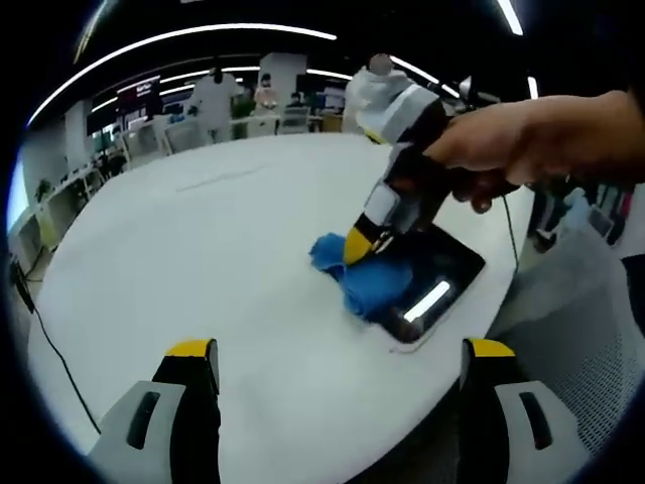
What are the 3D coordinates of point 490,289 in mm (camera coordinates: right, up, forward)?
(225, -62, 240)

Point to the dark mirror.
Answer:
(443, 272)

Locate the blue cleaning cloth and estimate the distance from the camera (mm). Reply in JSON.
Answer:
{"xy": [375, 283], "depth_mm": 202}

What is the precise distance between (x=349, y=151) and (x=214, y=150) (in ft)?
1.984

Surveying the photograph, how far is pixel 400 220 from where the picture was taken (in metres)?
0.180

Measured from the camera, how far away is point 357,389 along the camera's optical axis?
0.144 metres

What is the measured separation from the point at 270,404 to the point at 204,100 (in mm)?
2745

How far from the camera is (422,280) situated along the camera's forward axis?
0.245m

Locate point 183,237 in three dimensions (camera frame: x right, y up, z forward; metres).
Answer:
(-0.237, 0.014, 0.281)

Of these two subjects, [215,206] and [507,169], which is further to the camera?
[215,206]

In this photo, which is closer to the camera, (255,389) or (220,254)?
(255,389)

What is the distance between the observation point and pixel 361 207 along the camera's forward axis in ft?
1.300

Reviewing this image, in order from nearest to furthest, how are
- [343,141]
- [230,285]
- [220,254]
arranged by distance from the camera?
[230,285] → [220,254] → [343,141]

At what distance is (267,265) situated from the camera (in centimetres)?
25.3

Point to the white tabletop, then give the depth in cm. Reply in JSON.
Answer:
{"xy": [222, 242], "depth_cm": 28.0}

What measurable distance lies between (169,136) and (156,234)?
212.5cm

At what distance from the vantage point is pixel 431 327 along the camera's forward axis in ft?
0.626

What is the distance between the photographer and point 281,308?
0.205 m

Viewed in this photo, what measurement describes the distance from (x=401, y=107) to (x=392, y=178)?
6.4cm

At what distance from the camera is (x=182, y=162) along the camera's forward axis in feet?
2.141
